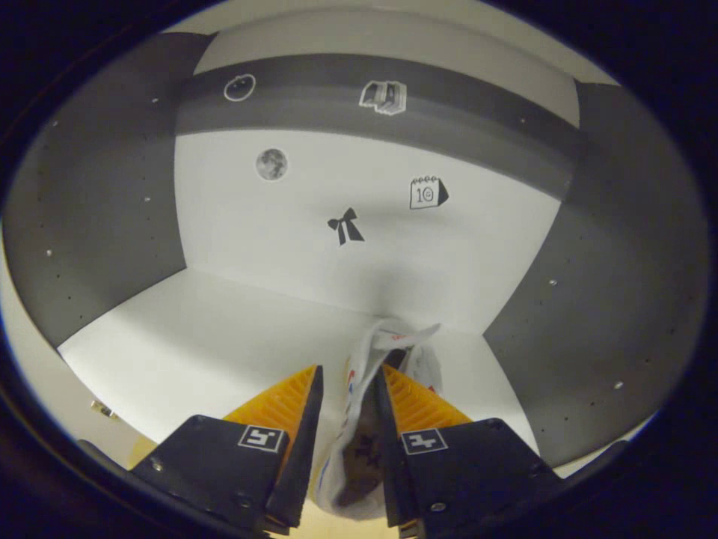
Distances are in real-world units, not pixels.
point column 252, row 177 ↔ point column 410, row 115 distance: 18.9 cm.
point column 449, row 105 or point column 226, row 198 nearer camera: Point column 449, row 105.
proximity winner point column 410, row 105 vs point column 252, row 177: Point column 410, row 105.
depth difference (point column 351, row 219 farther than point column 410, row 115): 7.2 cm.
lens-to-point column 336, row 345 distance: 25.3 cm.
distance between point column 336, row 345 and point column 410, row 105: 29.8 cm.
